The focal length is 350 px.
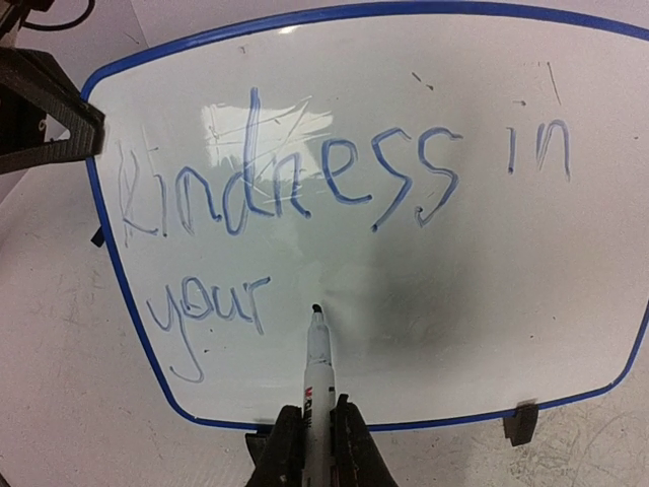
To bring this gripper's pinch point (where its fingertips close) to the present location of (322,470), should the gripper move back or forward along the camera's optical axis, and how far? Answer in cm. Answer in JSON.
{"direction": "back", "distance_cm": 2.2}

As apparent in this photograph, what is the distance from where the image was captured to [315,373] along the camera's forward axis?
106 millimetres

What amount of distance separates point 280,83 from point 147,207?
8.1cm

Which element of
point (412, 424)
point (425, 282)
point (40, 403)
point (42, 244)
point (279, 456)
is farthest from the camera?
point (42, 244)

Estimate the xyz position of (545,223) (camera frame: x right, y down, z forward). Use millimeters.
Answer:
(101, -9, 132)

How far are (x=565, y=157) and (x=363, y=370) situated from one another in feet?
0.455

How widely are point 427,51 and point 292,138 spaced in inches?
2.46

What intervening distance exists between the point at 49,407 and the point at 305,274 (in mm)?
285

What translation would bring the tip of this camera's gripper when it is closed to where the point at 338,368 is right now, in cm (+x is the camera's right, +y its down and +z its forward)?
(0.8, 1.2, 7.5)

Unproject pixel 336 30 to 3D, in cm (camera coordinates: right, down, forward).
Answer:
(0.7, -7.9, 11.4)

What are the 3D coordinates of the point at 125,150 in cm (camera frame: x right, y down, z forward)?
(-8.7, -4.2, 13.8)

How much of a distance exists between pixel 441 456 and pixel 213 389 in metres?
0.148

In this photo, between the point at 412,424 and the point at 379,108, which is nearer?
the point at 379,108

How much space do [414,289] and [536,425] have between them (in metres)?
0.150

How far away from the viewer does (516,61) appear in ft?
0.359

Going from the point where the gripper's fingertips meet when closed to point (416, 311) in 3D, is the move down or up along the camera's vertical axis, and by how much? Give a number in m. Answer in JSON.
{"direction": "up", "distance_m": 0.020}

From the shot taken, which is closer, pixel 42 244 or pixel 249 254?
pixel 249 254

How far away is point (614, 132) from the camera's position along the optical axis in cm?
11.2

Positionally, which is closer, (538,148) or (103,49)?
(538,148)

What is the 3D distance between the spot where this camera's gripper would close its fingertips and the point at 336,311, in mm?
67

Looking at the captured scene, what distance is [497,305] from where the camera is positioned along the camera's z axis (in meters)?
0.148

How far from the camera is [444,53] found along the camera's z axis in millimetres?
113

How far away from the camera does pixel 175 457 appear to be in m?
0.203

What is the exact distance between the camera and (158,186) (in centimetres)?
14.3

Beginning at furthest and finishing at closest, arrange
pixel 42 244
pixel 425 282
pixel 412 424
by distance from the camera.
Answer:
pixel 42 244, pixel 412 424, pixel 425 282

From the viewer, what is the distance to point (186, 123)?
132 mm

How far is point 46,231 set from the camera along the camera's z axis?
36.8 centimetres
